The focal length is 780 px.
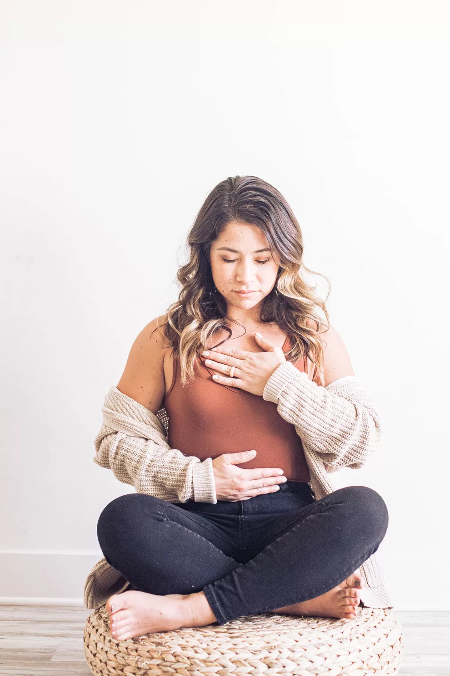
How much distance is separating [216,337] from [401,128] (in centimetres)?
80

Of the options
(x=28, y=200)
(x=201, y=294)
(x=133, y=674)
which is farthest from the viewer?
(x=28, y=200)

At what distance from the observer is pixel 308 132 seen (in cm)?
205

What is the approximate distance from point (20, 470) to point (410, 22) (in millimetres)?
1584

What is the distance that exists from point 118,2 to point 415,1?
0.79 m

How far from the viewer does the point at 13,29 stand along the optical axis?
6.74 feet

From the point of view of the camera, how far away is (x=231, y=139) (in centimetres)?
205

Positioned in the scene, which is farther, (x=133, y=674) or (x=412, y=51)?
(x=412, y=51)

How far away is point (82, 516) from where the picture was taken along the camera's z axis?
2.10m

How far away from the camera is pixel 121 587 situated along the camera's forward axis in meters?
1.65

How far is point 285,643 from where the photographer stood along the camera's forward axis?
1.38 metres

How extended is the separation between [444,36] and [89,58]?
95 cm

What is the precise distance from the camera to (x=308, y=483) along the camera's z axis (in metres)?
1.73

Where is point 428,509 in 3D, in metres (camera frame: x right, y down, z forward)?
(0.54, 0.45, 2.10)

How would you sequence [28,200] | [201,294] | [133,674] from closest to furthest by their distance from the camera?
[133,674] < [201,294] < [28,200]

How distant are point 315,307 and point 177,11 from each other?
874 millimetres

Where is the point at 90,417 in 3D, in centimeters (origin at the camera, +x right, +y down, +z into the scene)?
(-36, 21, 210)

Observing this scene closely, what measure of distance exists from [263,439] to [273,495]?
0.39ft

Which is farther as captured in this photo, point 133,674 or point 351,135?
point 351,135

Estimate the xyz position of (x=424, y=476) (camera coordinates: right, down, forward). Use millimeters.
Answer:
(531, 368, 2094)

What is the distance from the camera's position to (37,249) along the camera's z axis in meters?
2.07

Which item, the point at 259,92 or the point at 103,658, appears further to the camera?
the point at 259,92

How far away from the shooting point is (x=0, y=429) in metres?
2.11
